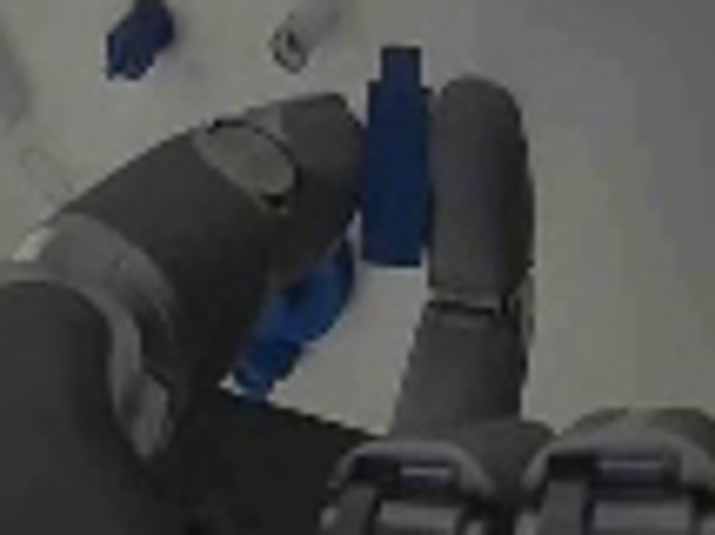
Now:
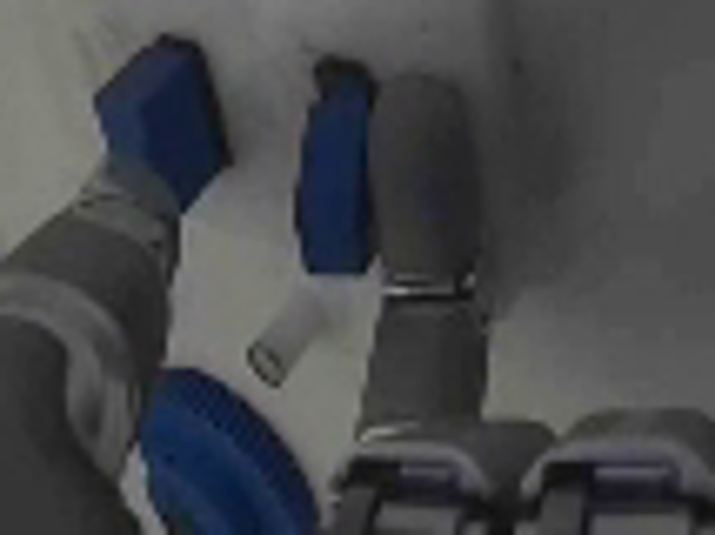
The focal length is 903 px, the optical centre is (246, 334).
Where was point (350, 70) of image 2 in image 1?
out of view
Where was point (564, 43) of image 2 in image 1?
out of view
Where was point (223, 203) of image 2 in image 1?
out of view
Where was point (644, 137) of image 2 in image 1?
out of view
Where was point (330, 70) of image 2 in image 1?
out of view
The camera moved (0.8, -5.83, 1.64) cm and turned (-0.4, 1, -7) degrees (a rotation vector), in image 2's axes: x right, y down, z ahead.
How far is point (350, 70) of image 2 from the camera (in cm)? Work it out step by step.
Match in image 1: out of view, so can't triangulate
Estimated depth ≈ 13.9 cm
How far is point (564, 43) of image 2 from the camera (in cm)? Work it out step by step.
Match in image 1: out of view, so can't triangulate
Estimated depth ≈ 12.2 cm
